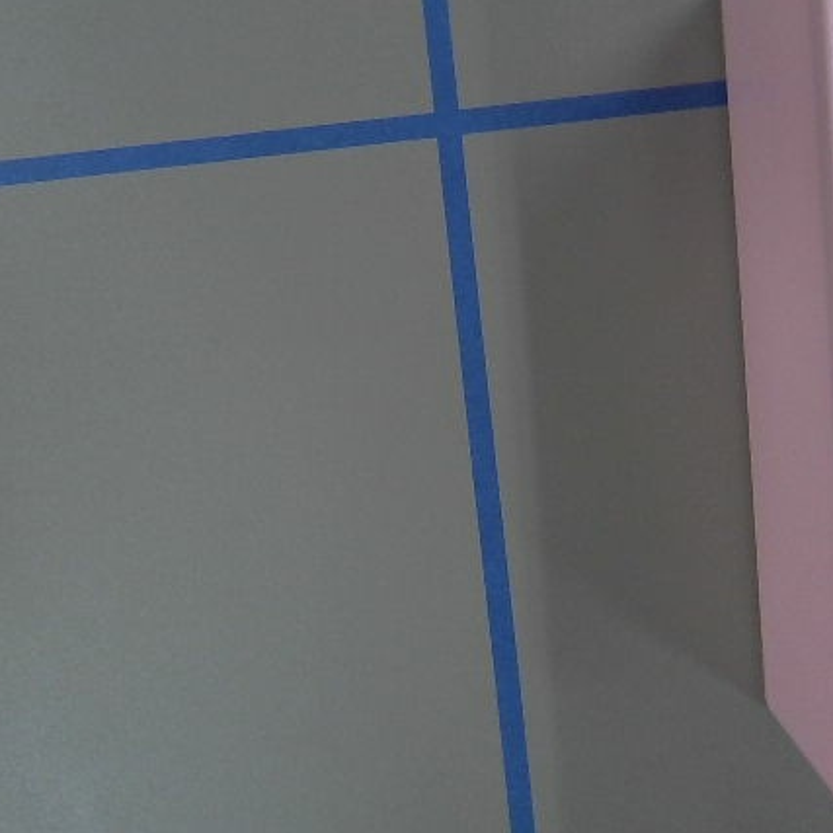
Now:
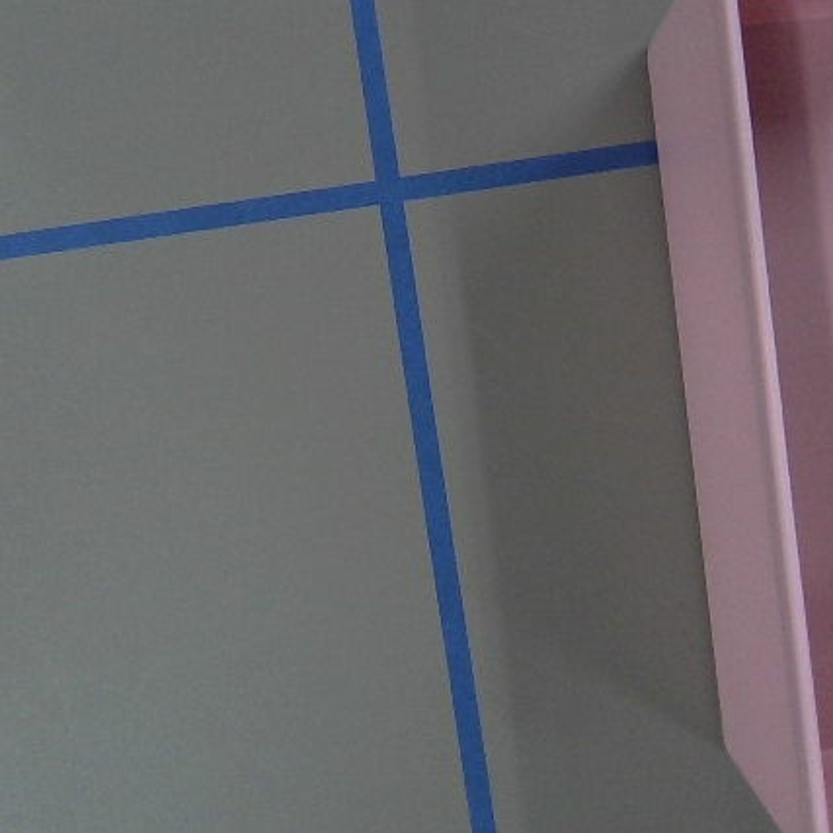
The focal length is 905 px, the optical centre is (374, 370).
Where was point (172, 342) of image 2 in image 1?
[220, 271]
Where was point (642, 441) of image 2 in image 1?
[696, 390]
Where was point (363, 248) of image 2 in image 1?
[419, 182]
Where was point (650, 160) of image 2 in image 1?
[718, 101]
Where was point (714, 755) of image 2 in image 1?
[753, 710]
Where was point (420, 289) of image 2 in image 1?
[475, 226]
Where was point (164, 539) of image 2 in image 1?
[206, 470]
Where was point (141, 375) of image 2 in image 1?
[188, 303]
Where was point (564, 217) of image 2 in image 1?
[627, 157]
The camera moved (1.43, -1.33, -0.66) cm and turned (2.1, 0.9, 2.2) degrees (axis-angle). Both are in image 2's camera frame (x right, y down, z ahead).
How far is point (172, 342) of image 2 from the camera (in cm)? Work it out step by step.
In image 1: (220, 271)
Lens distortion: small
With the camera's turn undone = (220, 271) rotated by (-2.1, -0.9, -2.2) degrees = (203, 310)
Disparity in y = 310 - 342 = -32 px
Pixels from centre = 310 - 370 = -60 px
Depth = (focal length * move down - pixels from centre * move ahead) / disparity = (905 * (-1.33) - (-60) * (-0.66)) / (-32) = (-1203.65 - 39.6) / (-32) = -1243.25 / (-32) = 38.9 cm
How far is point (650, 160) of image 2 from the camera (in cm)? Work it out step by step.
In image 1: (718, 101)
Lens distortion: small
With the camera's turn undone = (718, 101) rotated by (-2.1, -0.9, -2.2) degrees = (689, 126)
Disparity in x = 689 - 650 = 39 px
Pixels from centre = 689 - 374 = 315 px
Depth = (focal length * move right - pixels from centre * move ahead) / disparity = (905 * 1.43 - 315 * (-0.66)) / 39 = (1294.15 - (-207.9)) / 39 = 1502.05 / 39 = 38.5 cm
